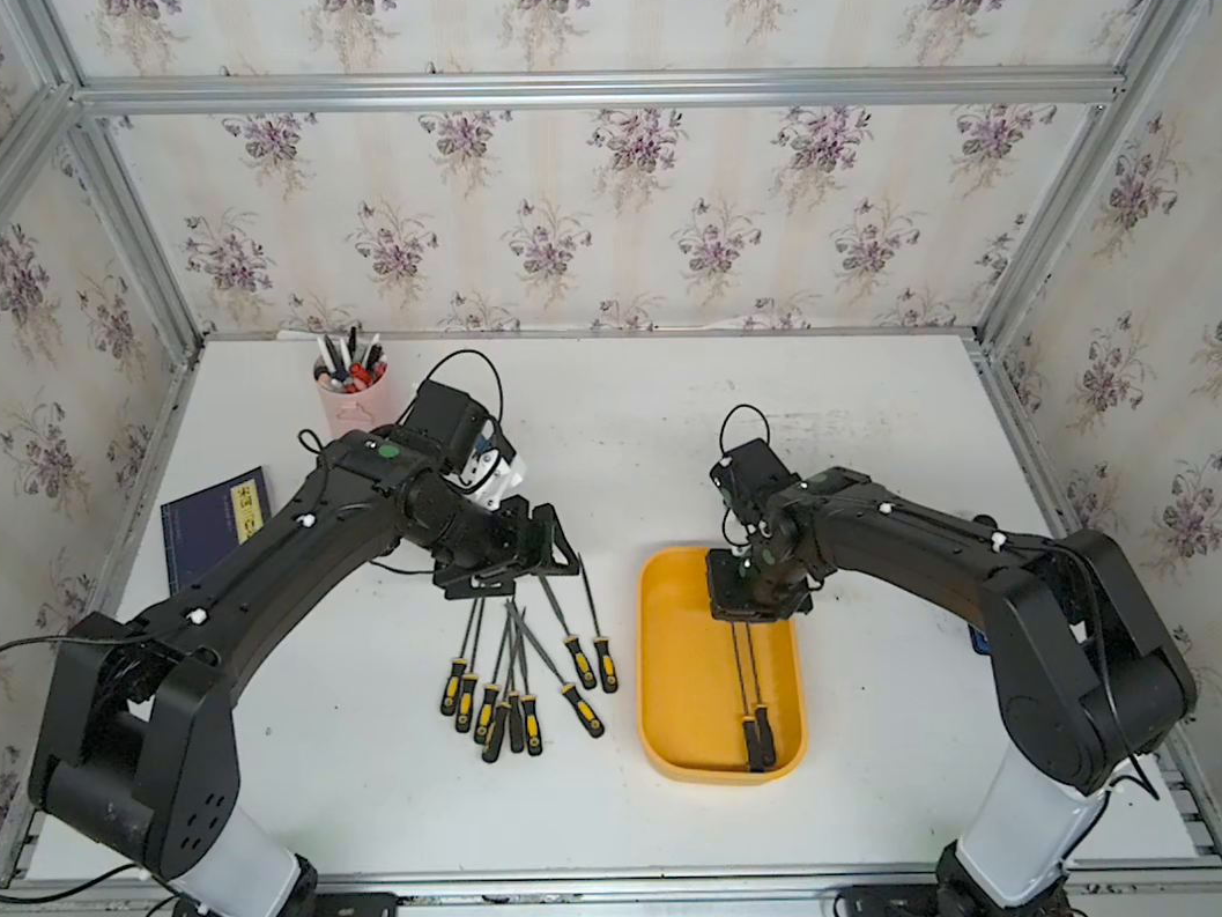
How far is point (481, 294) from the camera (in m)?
1.219
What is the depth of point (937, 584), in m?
0.576
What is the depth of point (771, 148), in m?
1.059
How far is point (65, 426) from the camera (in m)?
0.979
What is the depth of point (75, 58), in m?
0.933
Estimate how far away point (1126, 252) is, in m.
1.008
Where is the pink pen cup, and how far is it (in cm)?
(346, 414), 103.8 cm
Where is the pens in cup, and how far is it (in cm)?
(341, 367), 106.3 cm
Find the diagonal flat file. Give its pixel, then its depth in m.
(586, 714), 0.872 m
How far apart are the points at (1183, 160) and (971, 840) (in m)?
0.753
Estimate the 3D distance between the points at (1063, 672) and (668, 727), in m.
0.453
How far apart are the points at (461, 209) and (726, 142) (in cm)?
35.0
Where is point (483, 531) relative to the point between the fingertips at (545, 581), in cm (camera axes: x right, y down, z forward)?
-5.1, -6.0, -8.7
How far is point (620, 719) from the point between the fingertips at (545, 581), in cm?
18.0
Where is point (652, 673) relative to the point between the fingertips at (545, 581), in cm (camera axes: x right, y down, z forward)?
11.3, 11.5, 8.4
